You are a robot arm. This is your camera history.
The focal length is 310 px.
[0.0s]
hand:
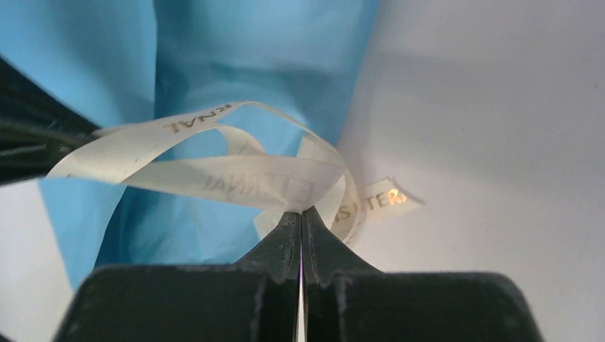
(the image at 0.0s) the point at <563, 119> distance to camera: 7 inches
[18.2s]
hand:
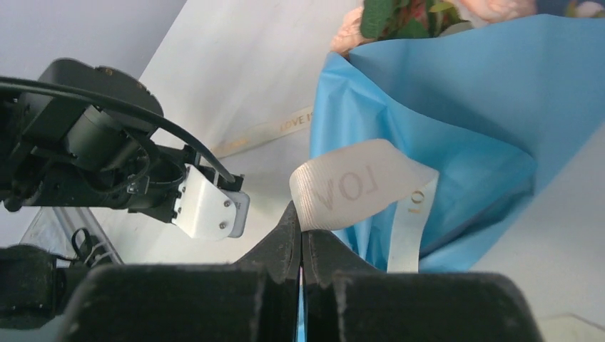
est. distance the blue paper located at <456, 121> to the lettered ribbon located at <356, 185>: 5 inches
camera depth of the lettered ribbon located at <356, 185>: 4 inches
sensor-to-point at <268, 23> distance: 18 inches
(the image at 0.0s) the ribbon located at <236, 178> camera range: 6 inches
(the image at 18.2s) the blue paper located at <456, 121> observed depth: 8 inches
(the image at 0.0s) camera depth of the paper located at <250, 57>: 9 inches
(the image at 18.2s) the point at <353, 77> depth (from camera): 8 inches
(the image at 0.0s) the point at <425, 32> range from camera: 8 inches
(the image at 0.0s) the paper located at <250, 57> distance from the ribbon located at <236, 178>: 5 inches
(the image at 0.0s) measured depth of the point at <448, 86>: 8 inches
